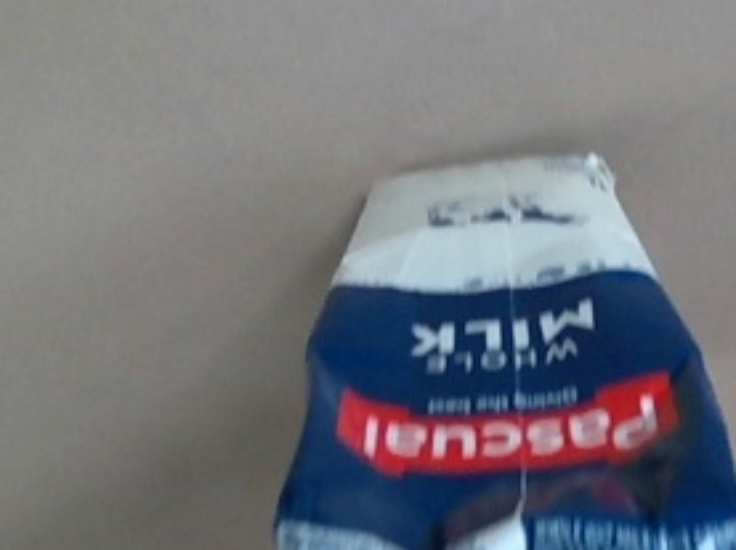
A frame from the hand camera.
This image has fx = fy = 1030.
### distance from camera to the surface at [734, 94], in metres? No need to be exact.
0.32

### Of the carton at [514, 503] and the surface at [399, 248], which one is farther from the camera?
surface at [399, 248]

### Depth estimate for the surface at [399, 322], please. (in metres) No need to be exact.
0.21

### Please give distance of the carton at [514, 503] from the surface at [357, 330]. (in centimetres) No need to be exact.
7

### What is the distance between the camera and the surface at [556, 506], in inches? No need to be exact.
5

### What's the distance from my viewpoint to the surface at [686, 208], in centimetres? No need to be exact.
33

